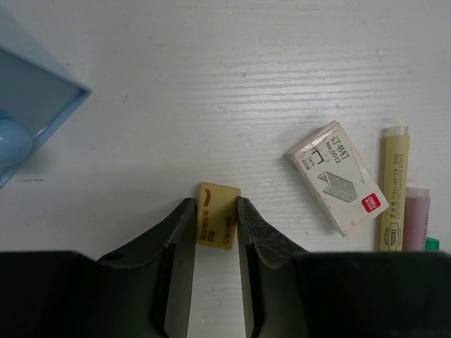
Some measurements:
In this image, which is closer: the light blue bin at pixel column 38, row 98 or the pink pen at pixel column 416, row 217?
light blue bin
